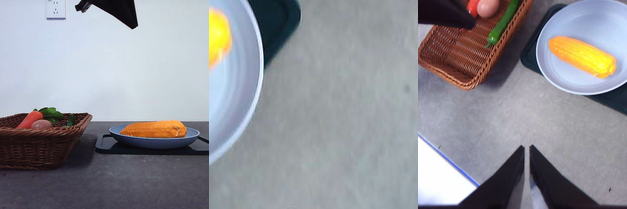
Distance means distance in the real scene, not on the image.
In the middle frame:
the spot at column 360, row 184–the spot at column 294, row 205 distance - 7 cm
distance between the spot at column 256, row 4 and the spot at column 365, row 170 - 19 cm
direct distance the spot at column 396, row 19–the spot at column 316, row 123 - 14 cm
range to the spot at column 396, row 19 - 43 cm
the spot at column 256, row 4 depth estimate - 38 cm
